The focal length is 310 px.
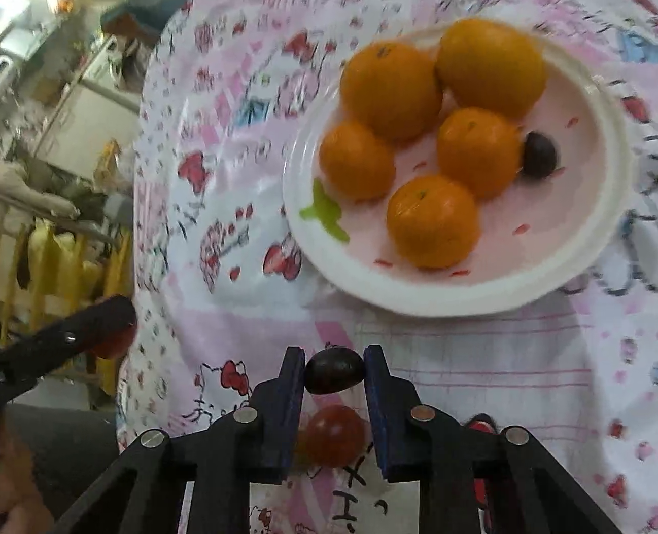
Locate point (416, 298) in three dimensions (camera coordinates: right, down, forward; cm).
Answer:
(3.6, 1.3, 12.4)

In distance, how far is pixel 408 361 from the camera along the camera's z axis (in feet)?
0.452

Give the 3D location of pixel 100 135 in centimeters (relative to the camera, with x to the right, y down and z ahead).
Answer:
(-170.4, -99.8, 172.4)

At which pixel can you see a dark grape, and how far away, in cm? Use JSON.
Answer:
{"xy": [334, 371], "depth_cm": 11.3}

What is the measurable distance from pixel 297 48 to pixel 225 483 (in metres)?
0.322

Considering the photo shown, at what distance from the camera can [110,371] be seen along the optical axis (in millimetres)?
1105

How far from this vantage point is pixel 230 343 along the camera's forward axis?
0.646 feet

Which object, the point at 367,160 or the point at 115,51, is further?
the point at 115,51

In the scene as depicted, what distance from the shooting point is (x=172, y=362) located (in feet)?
0.707

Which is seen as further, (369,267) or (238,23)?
(238,23)

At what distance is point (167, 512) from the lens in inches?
1.84

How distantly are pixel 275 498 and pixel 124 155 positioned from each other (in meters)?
2.016

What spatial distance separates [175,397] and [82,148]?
2.380 meters

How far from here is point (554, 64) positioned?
113 millimetres

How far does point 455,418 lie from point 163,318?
0.224 meters

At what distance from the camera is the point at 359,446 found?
0.428 feet

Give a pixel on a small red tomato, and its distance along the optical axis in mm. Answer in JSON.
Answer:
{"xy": [334, 436], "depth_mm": 132}

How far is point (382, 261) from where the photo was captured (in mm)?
152

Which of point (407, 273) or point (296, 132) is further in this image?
point (296, 132)
